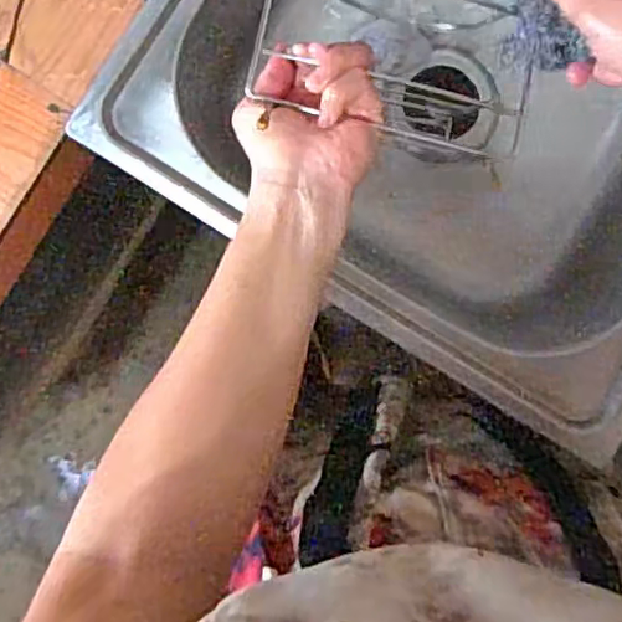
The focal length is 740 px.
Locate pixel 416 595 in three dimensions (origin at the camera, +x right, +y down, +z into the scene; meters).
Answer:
(0.040, 0.100, 0.305)

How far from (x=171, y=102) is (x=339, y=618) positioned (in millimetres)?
361

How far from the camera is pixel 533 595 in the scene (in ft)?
0.979

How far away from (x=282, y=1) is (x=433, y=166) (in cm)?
20.4

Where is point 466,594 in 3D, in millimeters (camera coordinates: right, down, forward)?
(59, 100, 305)

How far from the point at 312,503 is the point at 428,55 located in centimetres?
40.4

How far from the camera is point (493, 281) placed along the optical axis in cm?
66.1

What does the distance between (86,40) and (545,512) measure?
1.458 ft

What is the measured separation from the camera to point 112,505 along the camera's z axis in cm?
36.7

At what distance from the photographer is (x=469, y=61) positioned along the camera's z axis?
2.143ft

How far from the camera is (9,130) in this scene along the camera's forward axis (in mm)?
542

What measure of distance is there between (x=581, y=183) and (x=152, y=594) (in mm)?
479

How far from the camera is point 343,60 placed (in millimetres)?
424

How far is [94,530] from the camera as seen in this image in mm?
363

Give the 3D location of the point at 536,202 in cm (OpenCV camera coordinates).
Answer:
(20.3, -10.0, 65.2)

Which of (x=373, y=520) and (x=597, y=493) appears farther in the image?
(x=597, y=493)

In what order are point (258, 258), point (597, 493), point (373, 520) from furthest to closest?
point (597, 493) > point (373, 520) > point (258, 258)

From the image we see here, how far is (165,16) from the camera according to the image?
504 mm

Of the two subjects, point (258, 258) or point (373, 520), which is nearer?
point (258, 258)

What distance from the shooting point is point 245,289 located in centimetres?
40.2

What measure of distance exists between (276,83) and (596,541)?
13.20 inches

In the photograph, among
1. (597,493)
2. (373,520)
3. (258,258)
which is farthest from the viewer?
(597,493)

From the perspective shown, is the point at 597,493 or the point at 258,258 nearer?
the point at 258,258
